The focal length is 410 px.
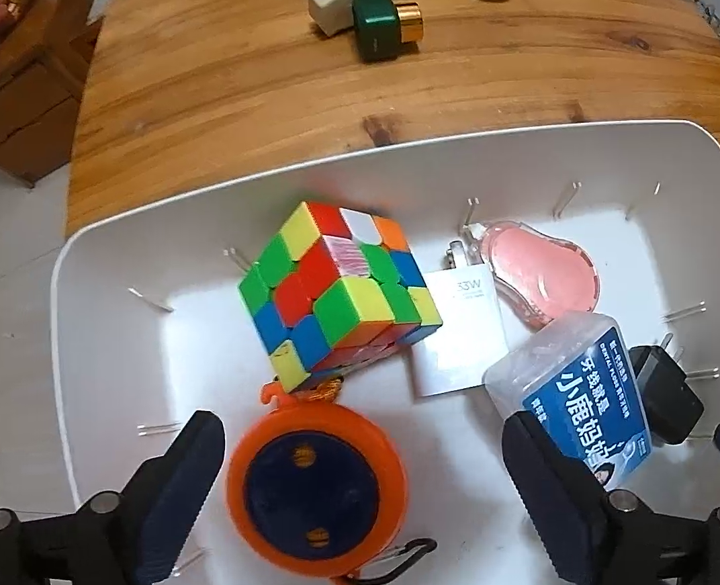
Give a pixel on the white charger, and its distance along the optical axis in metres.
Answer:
[459, 341], 0.179 metres

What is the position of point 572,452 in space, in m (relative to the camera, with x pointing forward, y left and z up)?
(0.146, -0.088, -0.065)

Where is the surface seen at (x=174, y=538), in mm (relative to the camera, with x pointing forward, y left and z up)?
(76, 43, -56)

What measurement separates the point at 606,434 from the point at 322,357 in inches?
4.93

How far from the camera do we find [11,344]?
936mm

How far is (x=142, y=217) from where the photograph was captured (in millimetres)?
144

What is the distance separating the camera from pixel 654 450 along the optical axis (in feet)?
0.593

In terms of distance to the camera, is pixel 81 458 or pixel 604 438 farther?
pixel 604 438

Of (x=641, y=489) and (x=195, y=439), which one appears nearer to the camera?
(x=195, y=439)

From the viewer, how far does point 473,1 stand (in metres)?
0.266

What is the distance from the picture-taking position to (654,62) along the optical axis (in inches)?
9.66

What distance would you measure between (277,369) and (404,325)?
5.4 cm

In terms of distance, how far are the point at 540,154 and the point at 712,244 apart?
109 millimetres

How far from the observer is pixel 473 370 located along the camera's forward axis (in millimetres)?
176

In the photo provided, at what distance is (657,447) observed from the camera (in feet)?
0.593

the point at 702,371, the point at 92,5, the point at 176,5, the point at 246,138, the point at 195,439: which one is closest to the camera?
the point at 195,439

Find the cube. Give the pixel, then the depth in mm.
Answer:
(335, 294), 139 mm

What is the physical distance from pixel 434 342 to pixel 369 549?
9.2 centimetres

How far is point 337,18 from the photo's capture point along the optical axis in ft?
0.801

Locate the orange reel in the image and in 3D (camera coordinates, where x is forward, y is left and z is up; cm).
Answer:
[318, 500], at (14.3, 1.6, -7.9)
